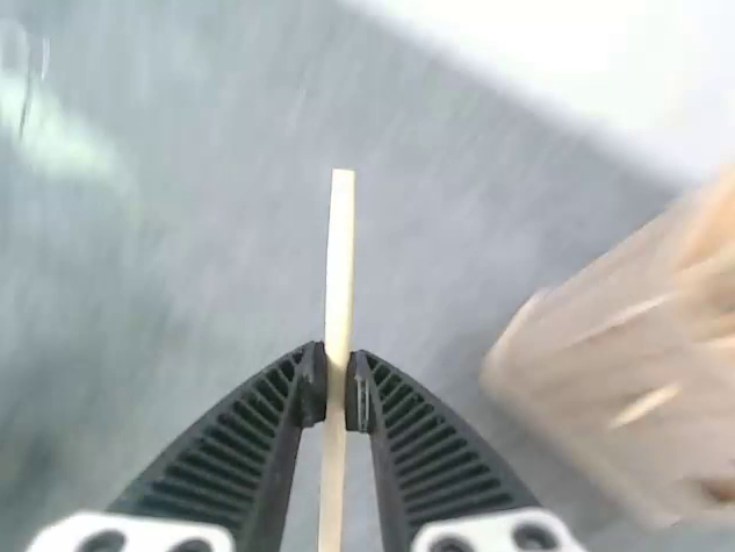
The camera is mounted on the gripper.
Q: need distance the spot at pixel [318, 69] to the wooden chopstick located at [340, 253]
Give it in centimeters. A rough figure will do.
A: Approximately 32 cm.
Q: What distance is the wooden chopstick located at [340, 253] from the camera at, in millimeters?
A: I'd say 134 mm.
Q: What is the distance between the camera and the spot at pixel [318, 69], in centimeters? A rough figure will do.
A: It's 41 cm away.
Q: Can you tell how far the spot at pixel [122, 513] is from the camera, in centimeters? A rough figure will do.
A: Somewhere near 8 cm.
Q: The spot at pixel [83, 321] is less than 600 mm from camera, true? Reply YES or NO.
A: YES
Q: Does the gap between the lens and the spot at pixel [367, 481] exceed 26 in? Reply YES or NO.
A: NO
